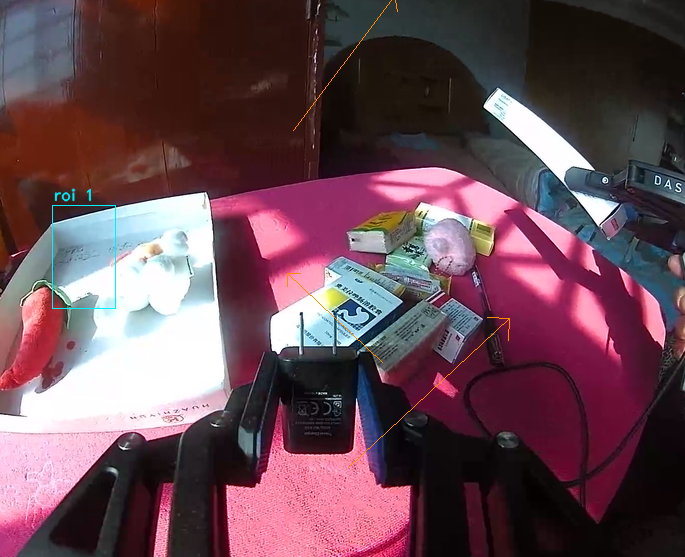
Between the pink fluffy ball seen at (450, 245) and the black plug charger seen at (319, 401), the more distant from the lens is the pink fluffy ball.
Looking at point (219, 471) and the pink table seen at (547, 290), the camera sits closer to point (219, 471).
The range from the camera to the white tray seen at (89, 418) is 13.0 centimeters.
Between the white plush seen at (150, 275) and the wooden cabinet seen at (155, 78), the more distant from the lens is the wooden cabinet.
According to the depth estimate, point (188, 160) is 39.8 centimeters from the camera.
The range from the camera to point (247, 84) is 37.9 centimeters.
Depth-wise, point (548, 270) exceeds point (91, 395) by 19.5 centimeters.
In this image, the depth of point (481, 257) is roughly 37.1 centimeters.
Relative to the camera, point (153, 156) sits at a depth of 36.4 centimeters.
